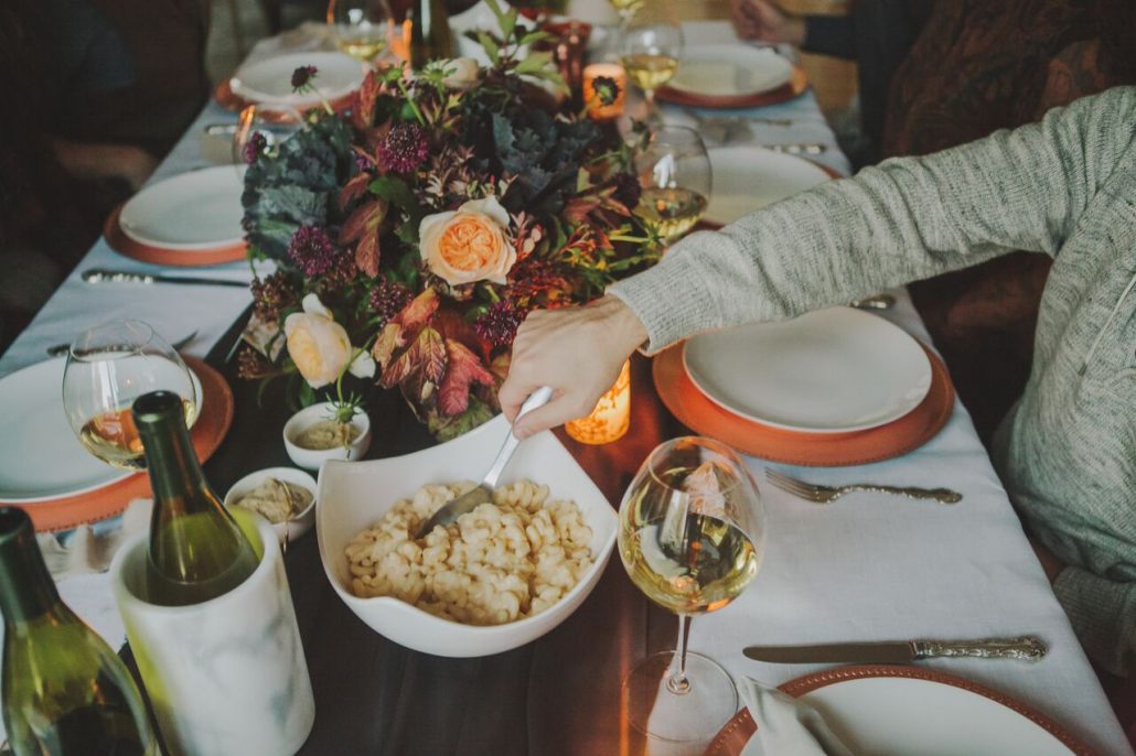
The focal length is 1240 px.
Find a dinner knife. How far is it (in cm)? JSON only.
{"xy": [901, 651], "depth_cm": 96.3}
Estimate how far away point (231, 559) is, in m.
0.850
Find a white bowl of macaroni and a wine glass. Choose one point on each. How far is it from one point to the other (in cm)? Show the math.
White bowl of macaroni: at (465, 558), depth ~ 96.2 cm
Wine glass: at (687, 576), depth ~ 92.5 cm
Difference across the image ~ 16.9 cm
Depth difference = 96.2 - 92.5 = 3.7 cm
Distance = sqrt(difference across the image**2 + depth difference**2) = sqrt(16.9**2 + 3.7**2) = 17.3 cm
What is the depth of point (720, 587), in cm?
92.2
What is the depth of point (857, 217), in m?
1.231
